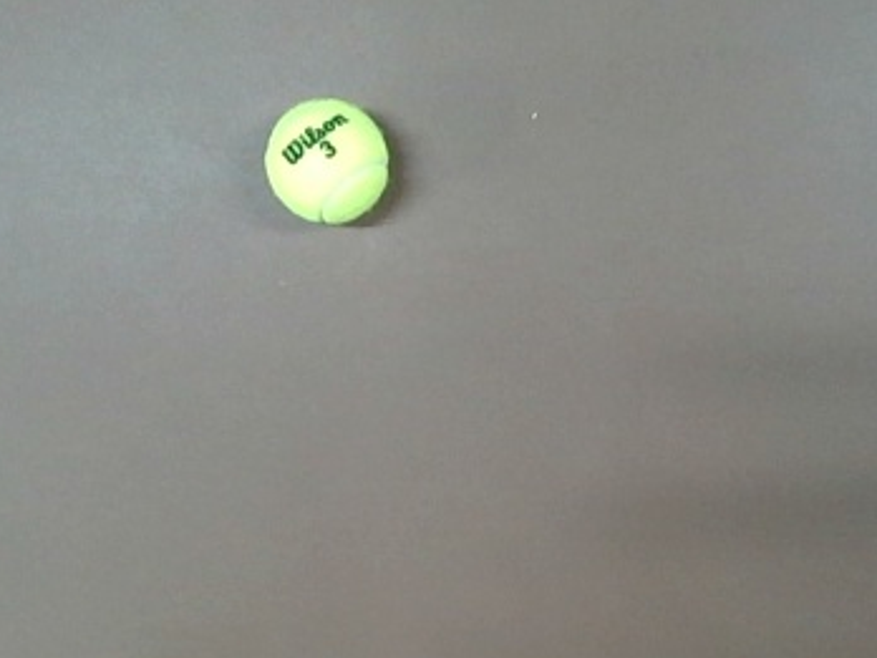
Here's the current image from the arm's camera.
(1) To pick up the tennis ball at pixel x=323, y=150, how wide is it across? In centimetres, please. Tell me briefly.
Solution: Maybe 7 cm.
